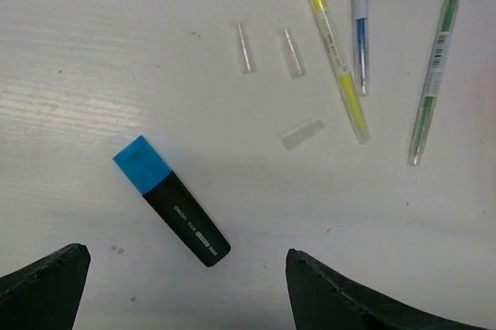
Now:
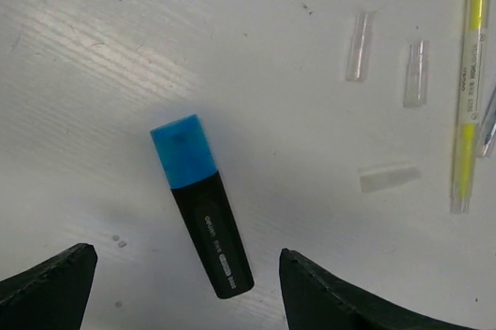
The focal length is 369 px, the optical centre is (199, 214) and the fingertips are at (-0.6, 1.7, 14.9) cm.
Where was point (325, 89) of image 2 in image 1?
[229, 85]
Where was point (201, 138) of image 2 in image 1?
[151, 150]
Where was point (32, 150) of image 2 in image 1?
[30, 201]
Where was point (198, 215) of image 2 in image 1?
[169, 207]
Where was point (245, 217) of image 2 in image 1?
[206, 198]
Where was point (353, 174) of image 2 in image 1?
[275, 139]
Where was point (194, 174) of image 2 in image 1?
[155, 178]
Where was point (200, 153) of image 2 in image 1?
[154, 161]
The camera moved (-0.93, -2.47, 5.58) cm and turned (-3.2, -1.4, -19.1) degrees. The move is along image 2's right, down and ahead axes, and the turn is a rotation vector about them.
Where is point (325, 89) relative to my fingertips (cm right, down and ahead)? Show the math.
Match in image 1: (229, 85)
Lens distortion: small
With the camera's turn undone = (229, 85) rotated by (3.2, 1.4, 19.1) degrees = (284, 80)
Parallax in x = 284 − 325 = -41 px
Pixels from centre = 284 − 199 = 85 px
Depth = (focal length × move right − pixels from centre × move ahead) ÷ parallax = (369 × (-0.93) − 85 × 5.58) ÷ (-41) = (-343.17 − 474.3) ÷ (-41) = -817.47 ÷ (-41) = 19.9 cm
Right of the camera = (x − centre x) × depth ÷ focal length = (325 − 199) × 19.9 ÷ 369 = 6.8 cm
Down from the camera = (y − centre y) × depth ÷ focal length = (89 − 214) × 19.9 ÷ 369 = -6.7 cm
From the fingertips = (right, down, depth) − fingertips = (6.8, -6.7, 19.9) − (-0.6, 1.7, 14.9) = (7.4, -8.4, 5.0) cm
Is that point where the fingertips would close? no
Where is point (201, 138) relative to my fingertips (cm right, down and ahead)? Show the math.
Match in image 1: (151, 150)
Lens distortion: small
With the camera's turn undone = (151, 150) rotated by (3.2, 1.4, 19.1) degrees = (187, 118)
Parallax in y = 118 − 138 = -20 px
Pixels from centre = 118 − 214 = -96 px
Depth = (focal length × move down − pixels from centre × move ahead) ÷ parallax = (369 × (-2.47) − (-96) × 5.58) ÷ (-20) = (-911.43 − (-535.68)) ÷ (-20) = -375.75 ÷ (-20) = 18.8 cm
Right of the camera = (x − centre x) × depth ÷ focal length = (201 − 199) × 18.8 ÷ 369 = 0.1 cm
Down from the camera = (y − centre y) × depth ÷ focal length = (138 − 214) × 18.8 ÷ 369 = -3.9 cm
From the fingertips = (right, down, depth) − fingertips = (0.1, -3.9, 18.8) − (-0.6, 1.7, 14.9) = (0.7, -5.6, 3.9) cm
Is that point where the fingertips would close? no
